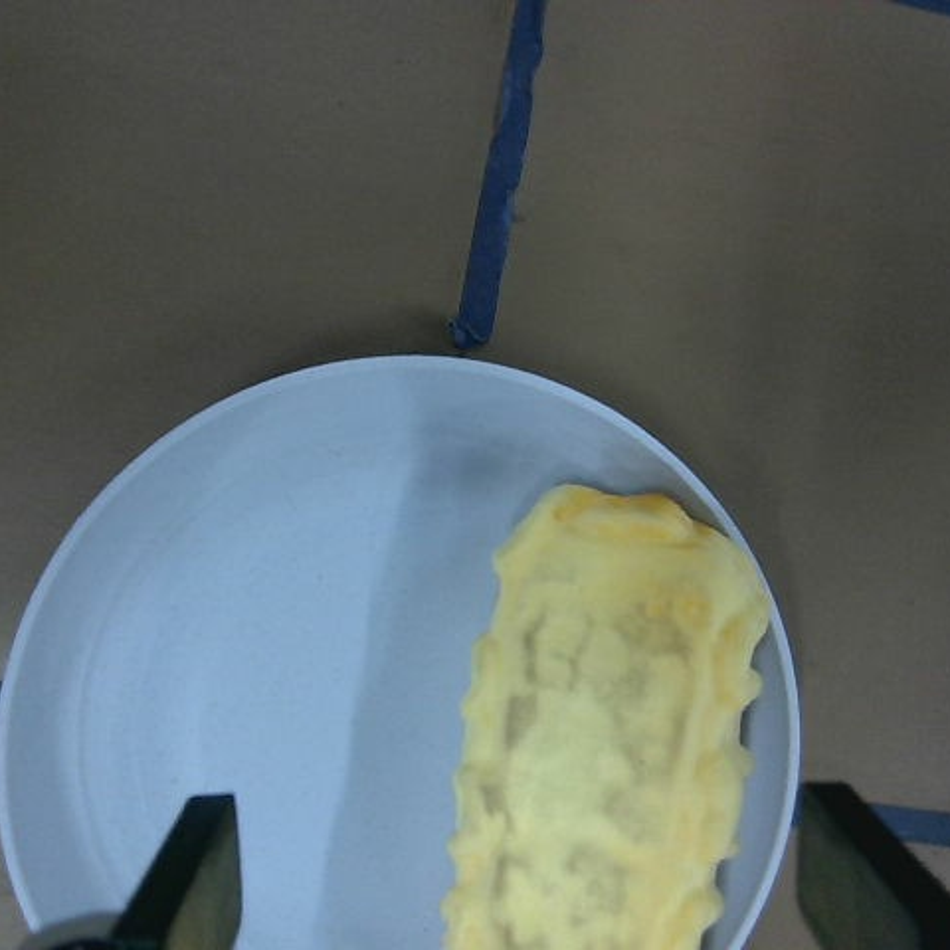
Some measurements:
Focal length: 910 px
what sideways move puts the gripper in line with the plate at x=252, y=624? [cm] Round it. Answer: Left 6 centimetres
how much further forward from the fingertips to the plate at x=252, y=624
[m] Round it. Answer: 0.09 metres
